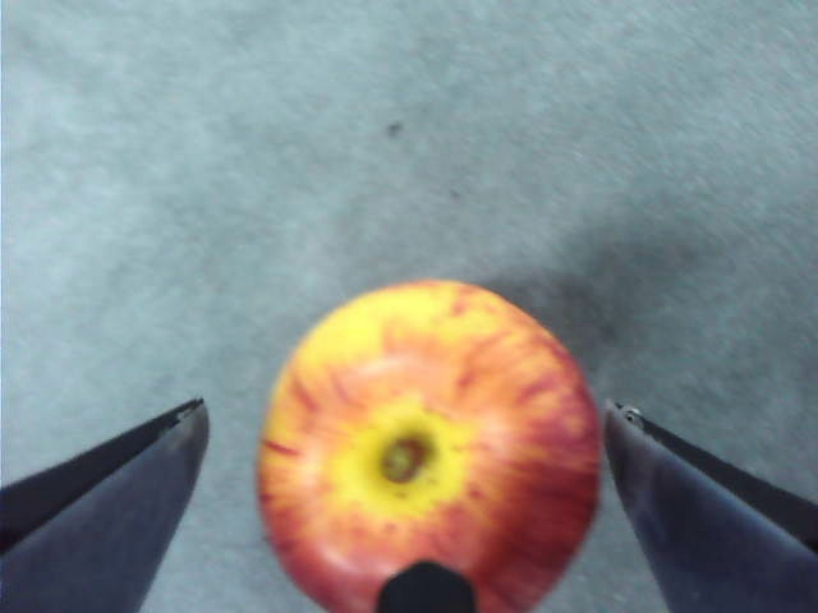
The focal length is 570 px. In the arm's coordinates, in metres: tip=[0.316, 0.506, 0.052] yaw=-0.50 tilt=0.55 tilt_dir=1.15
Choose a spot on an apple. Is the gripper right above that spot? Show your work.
Apple: at (428, 436)
Spot straight below the gripper: (418, 415)
Offset right in the image ≈ 0.004 m
Offset up in the image ≈ -0.003 m
Image right, in the arm's axes = (cos(yaw), sin(yaw)) = (cos(-0.50), sin(-0.50)) = (0.878, -0.479)
Image up, in the arm's axes = (-sin(yaw), cos(yaw)) = (0.479, 0.878)
Move = offset right · image right + offset up · image up = 0.004 · (0.878, -0.479) + (-0.003) · (0.479, 0.878) = (0.002, -0.005) m
Goal = tip + move = (0.316, 0.506) + (0.002, -0.005) = (0.318, 0.501) m
Distance to move = √(0.002² + (-0.005)²) = 0.005 m
Lined up (within 0.02 m)? 0.005 < 0.02, so yes
